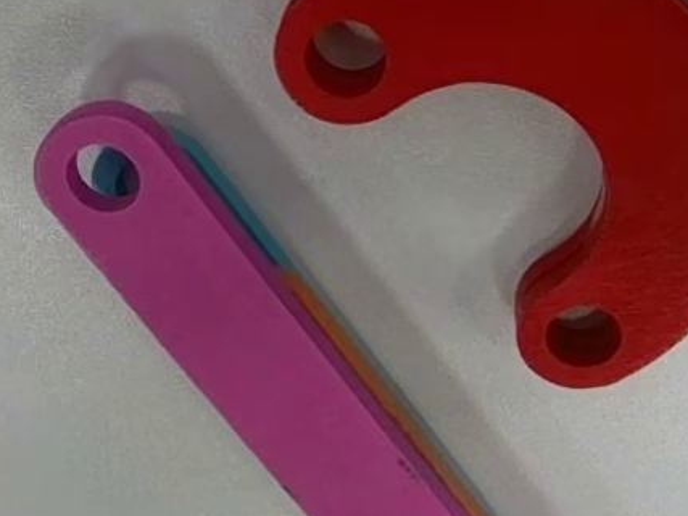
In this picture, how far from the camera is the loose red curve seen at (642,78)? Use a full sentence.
The estimated depth of the loose red curve seen at (642,78) from the camera is 12.6 cm.
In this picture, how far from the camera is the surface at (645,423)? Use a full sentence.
From the look of it, the surface at (645,423) is 15.9 cm from the camera.
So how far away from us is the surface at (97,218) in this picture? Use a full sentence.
Looking through the camera, the surface at (97,218) is about 13.7 cm away.
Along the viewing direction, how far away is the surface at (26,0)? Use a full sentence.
The camera sees the surface at (26,0) at a depth of 13.3 cm.
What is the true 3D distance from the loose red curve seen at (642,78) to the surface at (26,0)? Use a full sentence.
The distance from the loose red curve seen at (642,78) to the surface at (26,0) is 7.9 cm.
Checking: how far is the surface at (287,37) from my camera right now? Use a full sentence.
The photo places the surface at (287,37) at a depth of 12.7 cm.
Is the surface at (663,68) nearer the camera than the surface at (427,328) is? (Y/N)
Y.
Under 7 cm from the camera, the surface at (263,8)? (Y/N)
N.
